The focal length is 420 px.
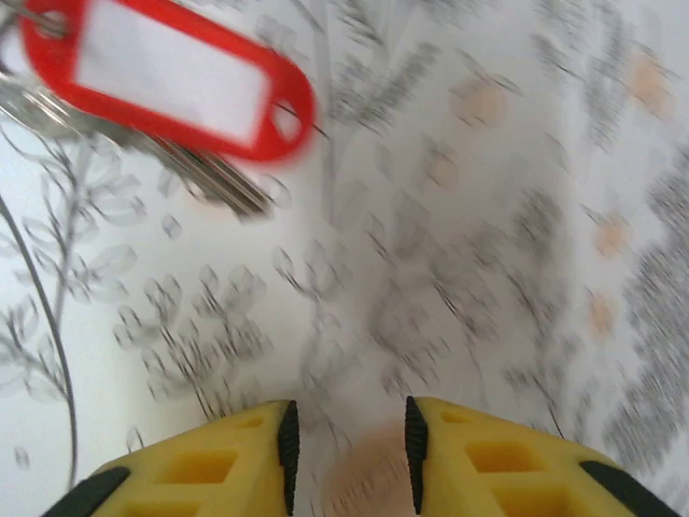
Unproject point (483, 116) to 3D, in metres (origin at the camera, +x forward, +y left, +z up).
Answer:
(0.104, -0.034, 0.035)

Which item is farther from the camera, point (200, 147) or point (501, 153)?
point (501, 153)

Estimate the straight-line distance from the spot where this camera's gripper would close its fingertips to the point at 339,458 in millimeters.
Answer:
26

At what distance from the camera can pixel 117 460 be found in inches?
2.59

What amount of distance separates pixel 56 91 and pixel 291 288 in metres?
0.056

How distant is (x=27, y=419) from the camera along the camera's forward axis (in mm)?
79

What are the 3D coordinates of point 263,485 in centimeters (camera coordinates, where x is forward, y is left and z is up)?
(6.0, 1.2, -3.3)

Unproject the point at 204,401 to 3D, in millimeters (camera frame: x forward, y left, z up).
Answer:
(92, 32, -32)

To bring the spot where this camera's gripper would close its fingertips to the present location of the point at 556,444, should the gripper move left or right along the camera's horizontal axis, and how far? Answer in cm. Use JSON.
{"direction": "right", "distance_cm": 3.3}

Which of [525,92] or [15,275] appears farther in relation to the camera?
[525,92]

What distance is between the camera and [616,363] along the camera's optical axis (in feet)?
0.507

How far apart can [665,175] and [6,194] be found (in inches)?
7.03

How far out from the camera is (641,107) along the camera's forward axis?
0.126 m

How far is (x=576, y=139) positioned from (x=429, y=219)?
0.053 metres

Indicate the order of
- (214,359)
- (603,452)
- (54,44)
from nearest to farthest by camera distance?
1. (54,44)
2. (214,359)
3. (603,452)

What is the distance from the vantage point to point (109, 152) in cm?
7.4

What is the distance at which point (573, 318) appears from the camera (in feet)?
0.451

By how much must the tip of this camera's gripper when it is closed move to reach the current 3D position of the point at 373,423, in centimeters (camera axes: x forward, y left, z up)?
(2.0, -0.6, -0.9)

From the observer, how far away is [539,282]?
12.7cm

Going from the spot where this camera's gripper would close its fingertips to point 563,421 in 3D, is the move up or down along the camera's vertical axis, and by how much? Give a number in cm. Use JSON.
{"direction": "down", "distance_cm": 2.3}

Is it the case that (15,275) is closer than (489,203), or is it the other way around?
(15,275)

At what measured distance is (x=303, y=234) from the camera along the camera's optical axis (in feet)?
0.303

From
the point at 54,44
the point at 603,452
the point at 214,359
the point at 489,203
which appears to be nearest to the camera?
the point at 54,44

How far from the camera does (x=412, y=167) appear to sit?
9.9 cm

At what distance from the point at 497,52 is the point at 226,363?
0.097m

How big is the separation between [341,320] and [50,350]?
59 millimetres
